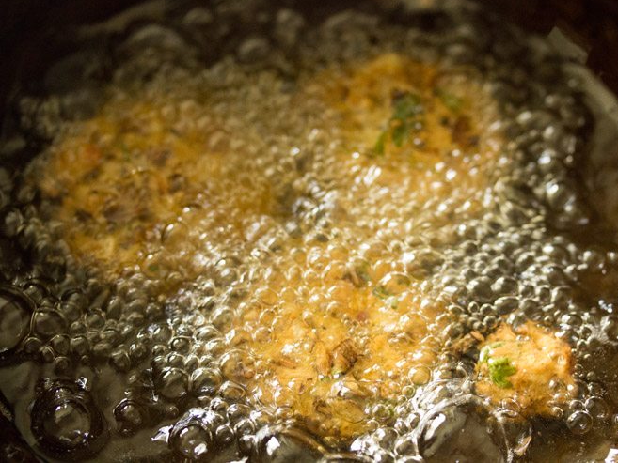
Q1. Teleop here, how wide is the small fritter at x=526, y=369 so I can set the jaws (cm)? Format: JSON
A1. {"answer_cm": 2.6}

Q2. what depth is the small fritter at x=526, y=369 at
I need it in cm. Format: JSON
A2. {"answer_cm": 27.4}

